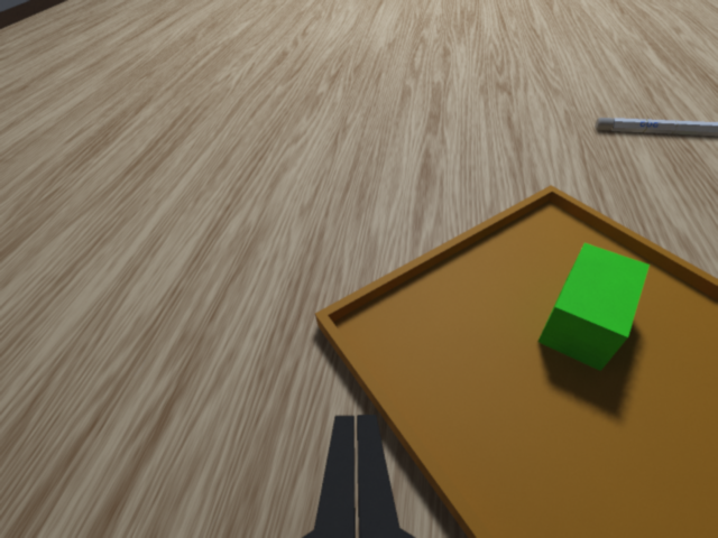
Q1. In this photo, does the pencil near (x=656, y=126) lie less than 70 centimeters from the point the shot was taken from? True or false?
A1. true

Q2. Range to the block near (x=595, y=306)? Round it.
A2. 15 centimeters

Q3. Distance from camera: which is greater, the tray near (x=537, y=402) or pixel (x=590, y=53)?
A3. pixel (x=590, y=53)

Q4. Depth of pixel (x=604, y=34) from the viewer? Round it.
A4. 42 centimeters

